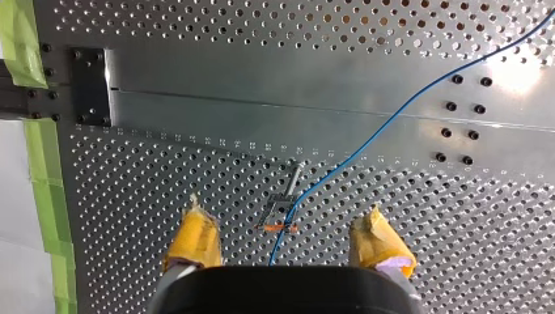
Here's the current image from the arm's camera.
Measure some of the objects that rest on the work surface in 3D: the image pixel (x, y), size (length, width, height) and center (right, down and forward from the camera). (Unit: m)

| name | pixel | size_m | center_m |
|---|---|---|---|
| small metal clamp | [284, 202] | [0.032, 0.025, 0.140] | [0.009, 0.035, 0.436] |

